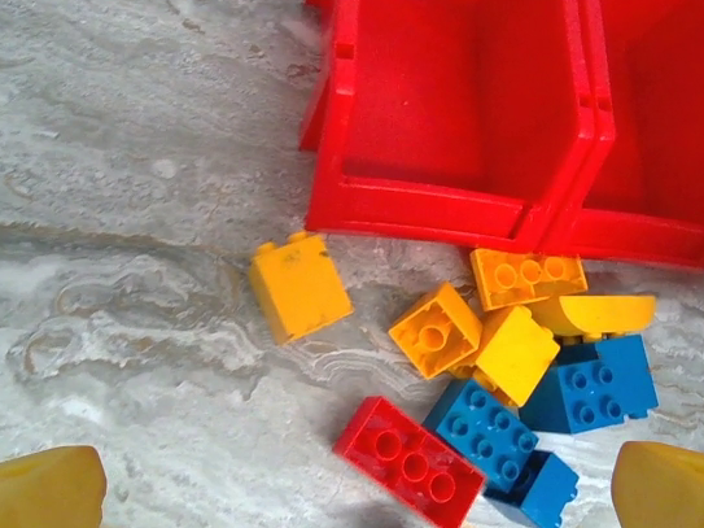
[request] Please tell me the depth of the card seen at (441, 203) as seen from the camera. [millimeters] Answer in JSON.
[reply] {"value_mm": null}
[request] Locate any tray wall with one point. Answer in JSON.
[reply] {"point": [446, 210]}
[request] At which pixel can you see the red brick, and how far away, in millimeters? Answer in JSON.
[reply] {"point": [410, 463], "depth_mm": 229}
